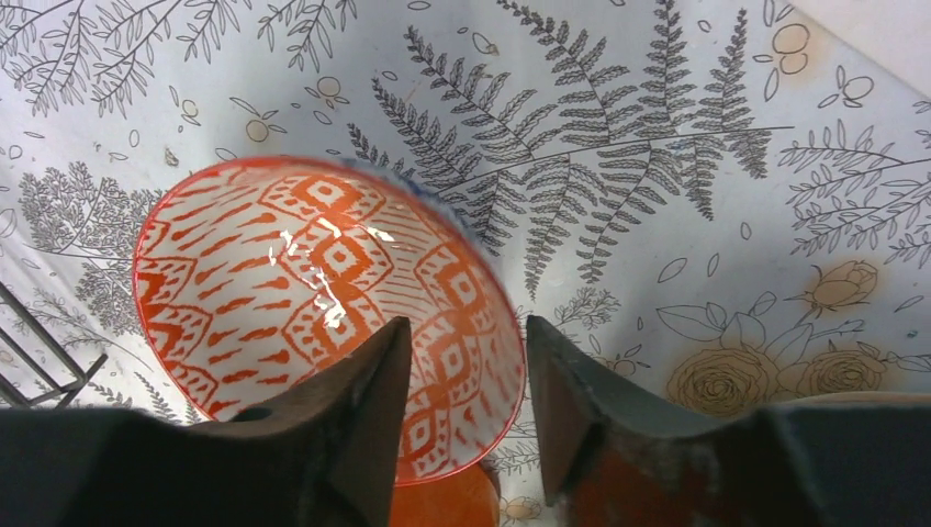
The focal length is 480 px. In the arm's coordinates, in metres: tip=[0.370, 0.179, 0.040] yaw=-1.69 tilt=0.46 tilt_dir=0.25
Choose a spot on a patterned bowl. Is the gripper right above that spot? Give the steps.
Patterned bowl: at (329, 318)
Where the gripper would land: (485, 276)
Gap right in the image ~ -0.052 m
Gap up in the image ~ -0.008 m
Image right, in the arm's axes = (cos(yaw), sin(yaw)) = (cos(-1.69), sin(-1.69)) = (-0.119, -0.993)
Image up, in the arm's axes = (-sin(yaw), cos(yaw)) = (0.993, -0.119)
Move = gap right * image right + gap up * image up = -0.052 * (-0.119, -0.993) + (-0.008) * (0.993, -0.119) = (-0.002, 0.053) m
Target = tip + move = (0.370, 0.179) + (-0.002, 0.053) = (0.368, 0.232) m
Length of the move = sqrt((-0.002)**2 + 0.053**2) = 0.053 m
Lined up (within 0.02 m)? 0.053 >= 0.02, so no
